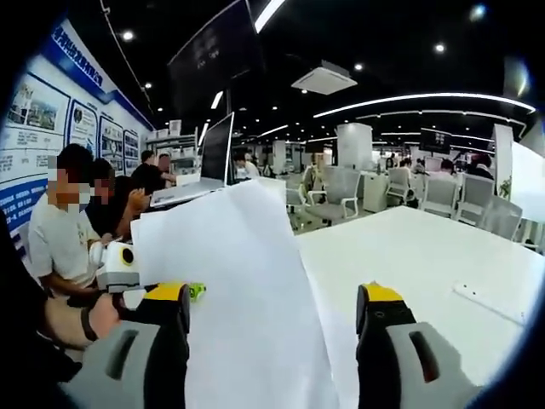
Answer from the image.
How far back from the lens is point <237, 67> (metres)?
About 0.452 m.
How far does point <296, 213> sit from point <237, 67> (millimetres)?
I get 2277 mm.
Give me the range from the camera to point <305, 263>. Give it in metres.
Its depth is about 0.384 m.
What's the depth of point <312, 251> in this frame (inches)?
17.2 in or so.
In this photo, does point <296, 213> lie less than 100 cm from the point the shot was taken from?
No
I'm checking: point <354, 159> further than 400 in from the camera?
No
